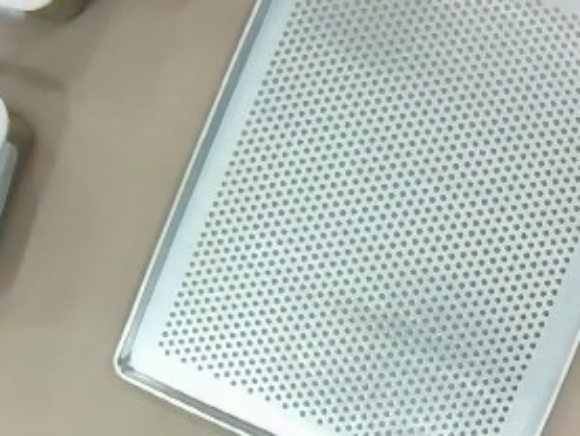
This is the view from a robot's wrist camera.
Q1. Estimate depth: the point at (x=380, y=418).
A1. approx. 20.8 in

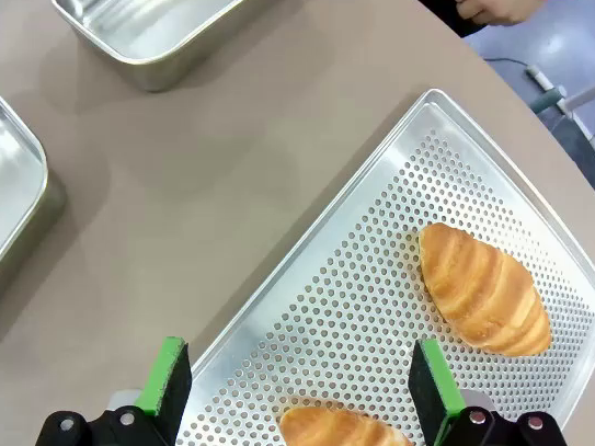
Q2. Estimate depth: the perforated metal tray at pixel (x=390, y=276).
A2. approx. 11.0 in

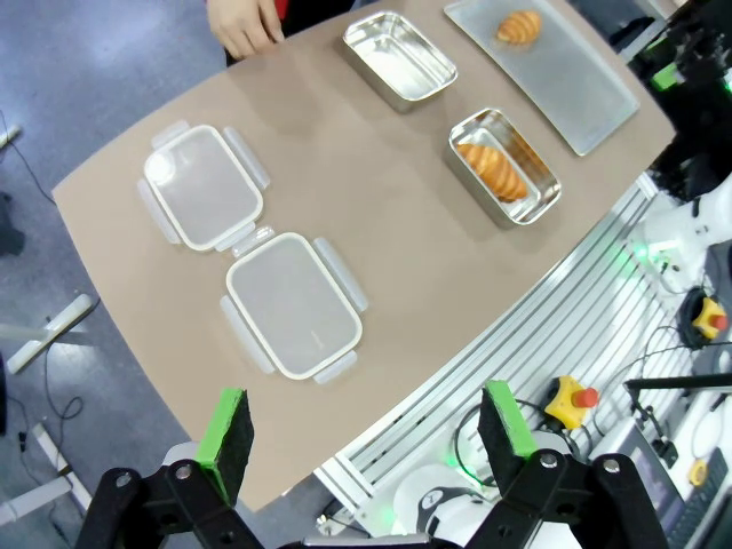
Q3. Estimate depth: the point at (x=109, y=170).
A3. approx. 21.9 in

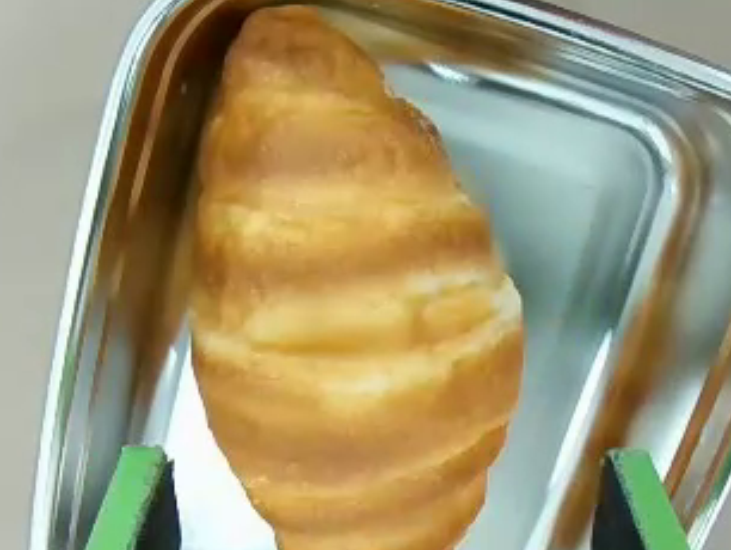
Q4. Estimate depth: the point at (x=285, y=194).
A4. approx. 6.3 in

